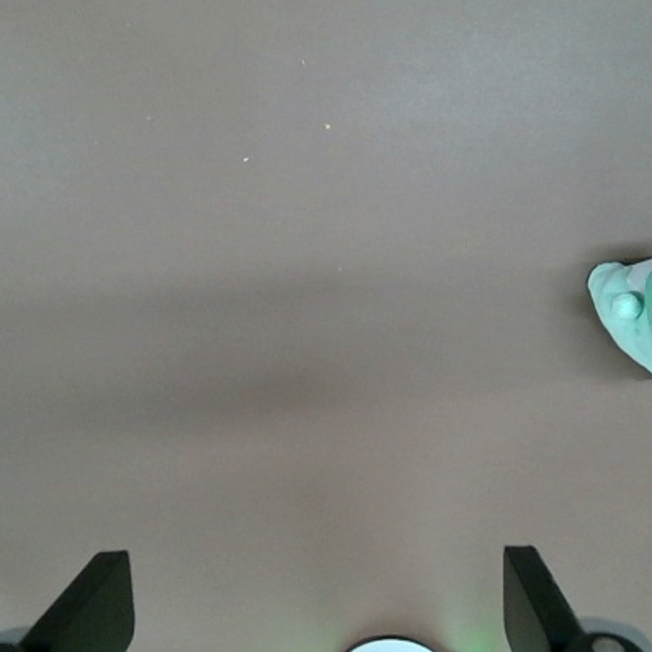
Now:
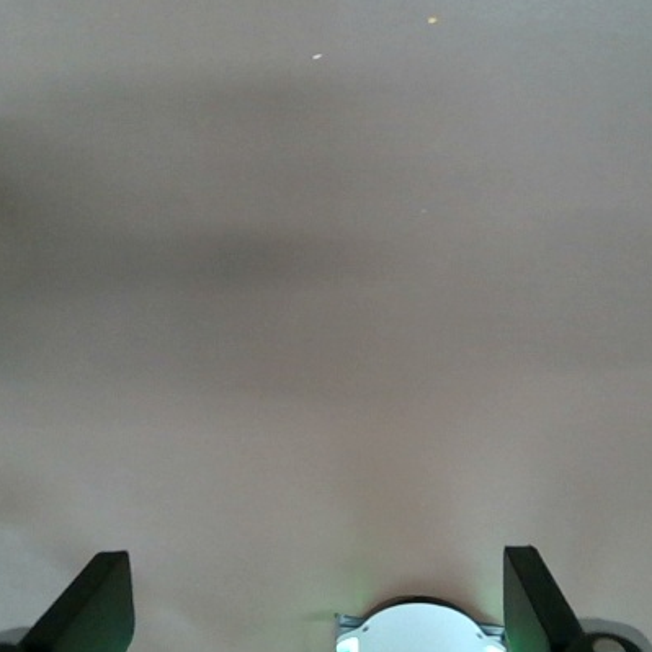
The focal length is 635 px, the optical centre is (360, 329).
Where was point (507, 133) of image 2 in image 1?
[395, 203]
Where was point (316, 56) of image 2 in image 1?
[245, 159]
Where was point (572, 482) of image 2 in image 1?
[503, 500]
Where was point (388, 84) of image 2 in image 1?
[300, 175]
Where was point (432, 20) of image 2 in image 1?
[327, 126]
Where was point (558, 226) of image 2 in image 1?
[447, 271]
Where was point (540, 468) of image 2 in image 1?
[471, 489]
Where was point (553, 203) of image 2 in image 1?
[440, 254]
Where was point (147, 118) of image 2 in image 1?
[120, 216]
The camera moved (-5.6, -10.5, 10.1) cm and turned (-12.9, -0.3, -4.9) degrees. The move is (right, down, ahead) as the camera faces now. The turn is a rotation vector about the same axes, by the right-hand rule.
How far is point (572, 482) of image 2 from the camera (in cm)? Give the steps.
Match in image 1: (503, 500)
Lens distortion: small
Without the rotation = (503, 500) rotated by (12.9, 0.3, 4.9) degrees = (493, 365)
Shift in y = 365 − 482 = -117 px
Pixels from centre = 365 − 329 = 36 px
Depth = (focal length × move down − pixels from centre × move ahead) / shift = (635 × (-10.5) − 36 × 10.1) / (-117) = (-6667.5 − 363.6) / (-117) = -7031.1 / (-117) = 60.1 cm
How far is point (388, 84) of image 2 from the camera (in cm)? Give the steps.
Match in image 1: (300, 175)
Lens distortion: small
Without the rotation = (300, 175) rotated by (12.9, 0.3, 4.9) degrees = (319, 7)
Shift in y = 7 − 84 = -77 px
Pixels from centre = 7 − 329 = -322 px
Depth = (focal length × move down − pixels from centre × move ahead) / shift = (635 × (-10.5) − (-322) × 10.1) / (-77) = (-6667.5 − (-3252.2)) / (-77) = -3415.3 / (-77) = 44.4 cm
